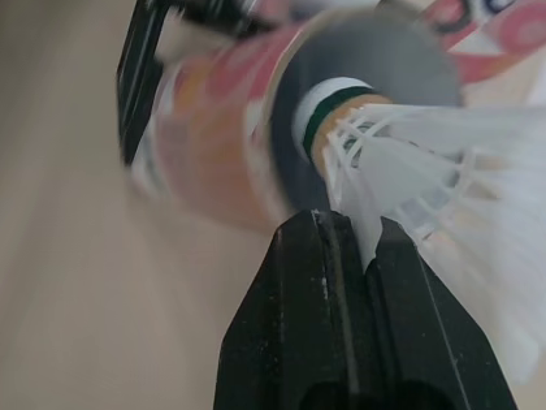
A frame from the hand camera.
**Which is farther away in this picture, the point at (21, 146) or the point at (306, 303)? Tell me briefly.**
I'd go with the point at (21, 146).

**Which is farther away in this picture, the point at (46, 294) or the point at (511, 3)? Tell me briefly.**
I'd go with the point at (511, 3).

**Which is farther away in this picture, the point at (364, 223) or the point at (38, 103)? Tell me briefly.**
I'd go with the point at (38, 103).

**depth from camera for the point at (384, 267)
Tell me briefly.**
About 6.9 cm from the camera.

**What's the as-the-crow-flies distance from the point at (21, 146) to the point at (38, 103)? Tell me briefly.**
About 2.3 cm apart.

